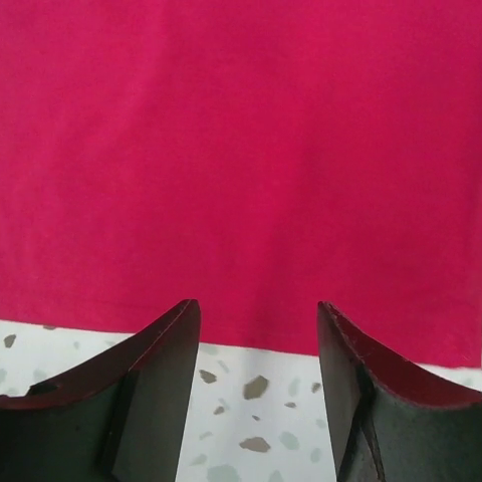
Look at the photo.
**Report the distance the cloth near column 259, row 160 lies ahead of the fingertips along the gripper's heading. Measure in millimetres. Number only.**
111

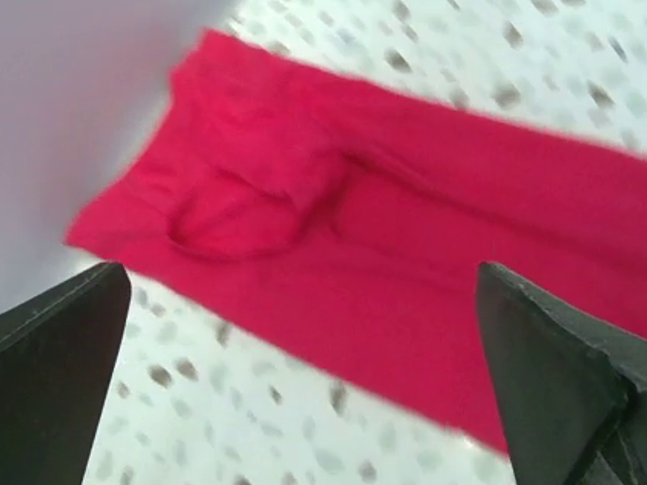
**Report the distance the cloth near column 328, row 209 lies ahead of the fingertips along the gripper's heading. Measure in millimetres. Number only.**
218

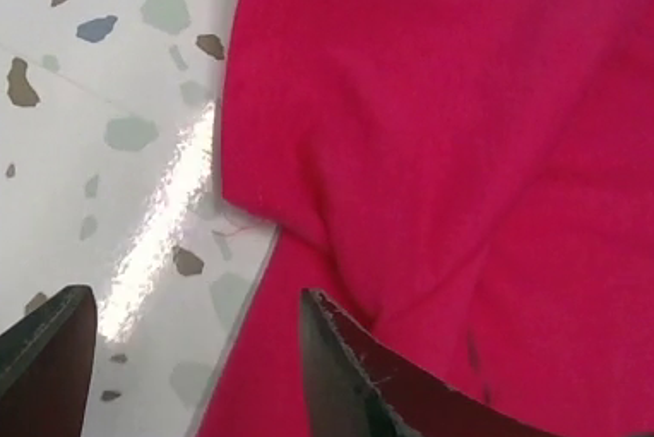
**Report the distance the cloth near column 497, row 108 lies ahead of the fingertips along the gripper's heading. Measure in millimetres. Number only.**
105

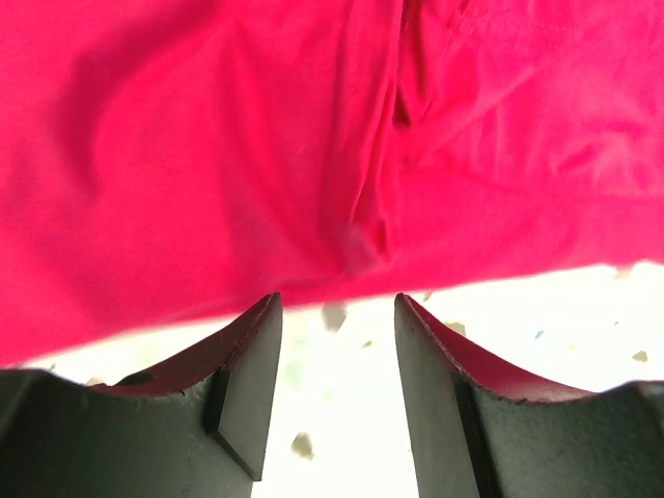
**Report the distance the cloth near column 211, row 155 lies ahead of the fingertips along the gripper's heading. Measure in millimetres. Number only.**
47

